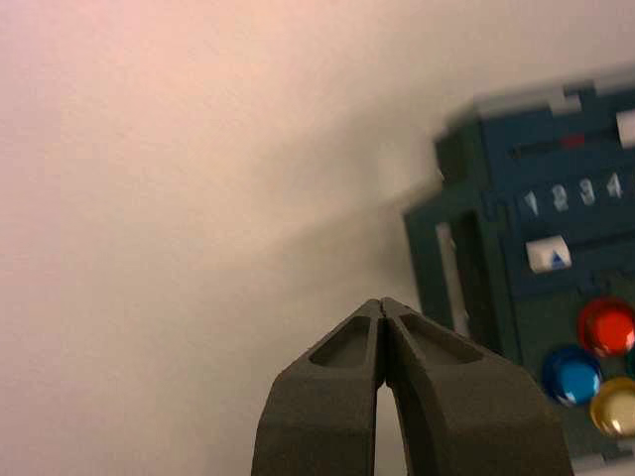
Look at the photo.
The distance from the camera to the bottom slider near (549, 256) is 22.5 cm.
Of pixel (249, 265) and the box near (499, 238), the one in front from the camera's view is the box near (499, 238).
Pixel (155, 27) is at a depth of 32.8 cm.
In the comparison between pixel (388, 177) and pixel (350, 368), the closer to the camera is pixel (350, 368).
A straight line from the box near (499, 238) to the bottom slider near (549, 256) would be 2.9 cm long.
Pixel (566, 38) appears at a camera distance of 30.2 cm.
Measured from the camera, pixel (103, 124) is 33.6 cm away.
Pixel (15, 327) sits 35.2 cm from the camera.
